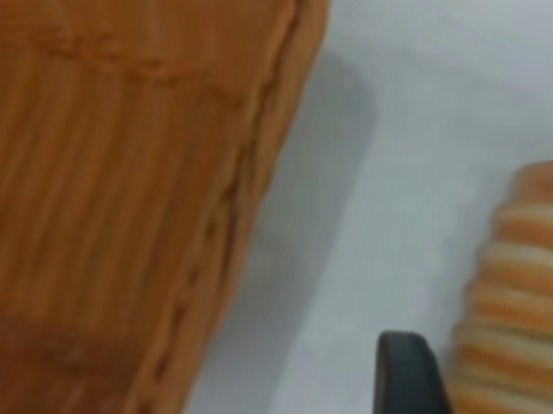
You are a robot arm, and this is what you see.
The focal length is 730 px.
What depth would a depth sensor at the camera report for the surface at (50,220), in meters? 0.332
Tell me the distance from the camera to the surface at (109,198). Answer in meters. 0.329
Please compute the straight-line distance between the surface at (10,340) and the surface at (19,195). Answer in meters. 0.067
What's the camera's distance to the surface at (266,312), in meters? 0.309
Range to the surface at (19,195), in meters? 0.337
